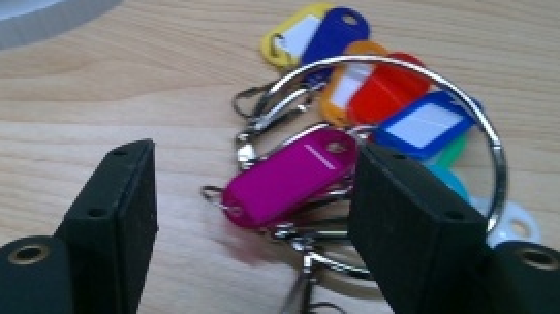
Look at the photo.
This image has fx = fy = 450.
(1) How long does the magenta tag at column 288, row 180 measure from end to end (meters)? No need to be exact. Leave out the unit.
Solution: 0.05
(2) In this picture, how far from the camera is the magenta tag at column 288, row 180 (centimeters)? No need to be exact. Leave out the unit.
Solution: 14
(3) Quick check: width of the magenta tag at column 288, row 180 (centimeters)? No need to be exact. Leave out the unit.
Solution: 2
